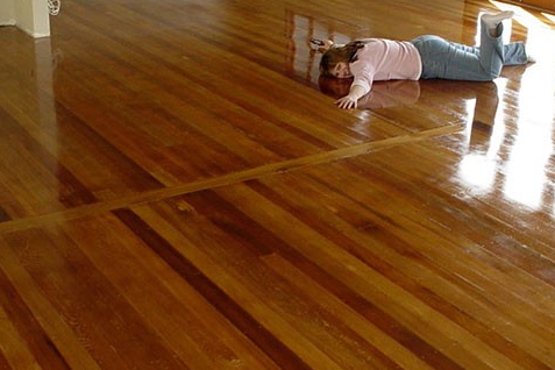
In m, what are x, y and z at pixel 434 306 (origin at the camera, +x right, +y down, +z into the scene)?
(0.52, 0.40, 2.92)

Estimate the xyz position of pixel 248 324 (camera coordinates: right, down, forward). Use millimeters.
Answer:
(-91, 436, 2799)

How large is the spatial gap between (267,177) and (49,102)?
151 cm

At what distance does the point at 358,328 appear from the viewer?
2784 mm

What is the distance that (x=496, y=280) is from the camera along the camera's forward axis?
3.09 m

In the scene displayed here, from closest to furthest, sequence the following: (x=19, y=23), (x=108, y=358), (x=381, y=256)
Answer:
(x=108, y=358), (x=381, y=256), (x=19, y=23)

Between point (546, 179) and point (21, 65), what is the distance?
3.19 meters

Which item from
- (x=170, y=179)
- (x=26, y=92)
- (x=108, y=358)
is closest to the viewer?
(x=108, y=358)

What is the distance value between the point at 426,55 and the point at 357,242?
2.32m

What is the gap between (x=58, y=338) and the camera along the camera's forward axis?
271 cm

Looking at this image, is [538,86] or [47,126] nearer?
[47,126]

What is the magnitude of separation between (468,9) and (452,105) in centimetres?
272

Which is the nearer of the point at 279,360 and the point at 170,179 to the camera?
the point at 279,360

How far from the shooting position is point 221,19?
6.70 m

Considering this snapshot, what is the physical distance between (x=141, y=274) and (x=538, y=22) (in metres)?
4.90

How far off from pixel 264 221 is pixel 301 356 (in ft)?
3.01

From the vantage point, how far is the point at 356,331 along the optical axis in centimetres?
277

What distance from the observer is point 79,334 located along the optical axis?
8.95 ft

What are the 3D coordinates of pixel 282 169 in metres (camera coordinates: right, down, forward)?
(0.02, -0.07, 3.97)

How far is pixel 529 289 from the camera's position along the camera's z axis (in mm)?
3043

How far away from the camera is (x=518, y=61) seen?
225 inches

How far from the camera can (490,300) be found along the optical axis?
297 cm

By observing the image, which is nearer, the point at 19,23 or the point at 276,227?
the point at 276,227
